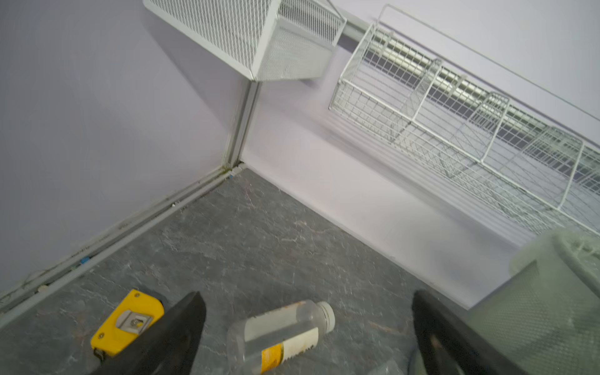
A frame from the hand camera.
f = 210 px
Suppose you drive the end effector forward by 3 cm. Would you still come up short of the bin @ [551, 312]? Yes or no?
yes
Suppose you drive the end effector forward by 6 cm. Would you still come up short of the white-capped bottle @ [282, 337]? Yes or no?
yes
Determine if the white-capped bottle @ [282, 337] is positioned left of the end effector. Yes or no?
yes
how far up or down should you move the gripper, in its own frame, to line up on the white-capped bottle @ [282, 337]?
down 0.192 m
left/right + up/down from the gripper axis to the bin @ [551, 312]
right 0.250 m, down 0.114 m
